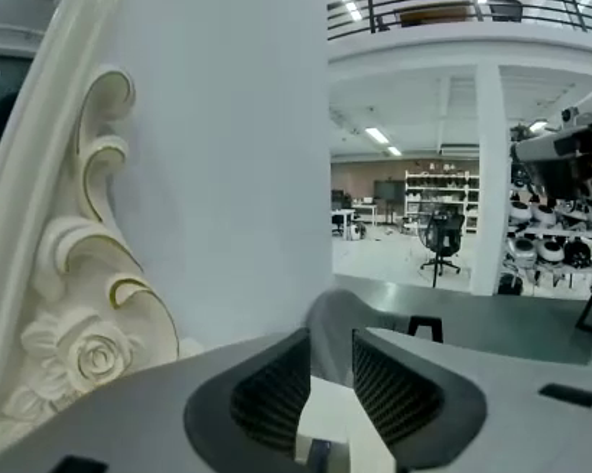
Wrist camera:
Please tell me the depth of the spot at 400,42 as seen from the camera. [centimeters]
Approximately 166.6 cm
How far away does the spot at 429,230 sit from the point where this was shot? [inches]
Approximately 113.0 in
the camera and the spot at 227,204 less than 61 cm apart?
Yes
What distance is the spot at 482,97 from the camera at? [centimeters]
Approximately 143.6 cm
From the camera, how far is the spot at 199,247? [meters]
Approximately 0.293 m
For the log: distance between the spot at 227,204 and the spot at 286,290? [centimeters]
Approximately 23.8 cm
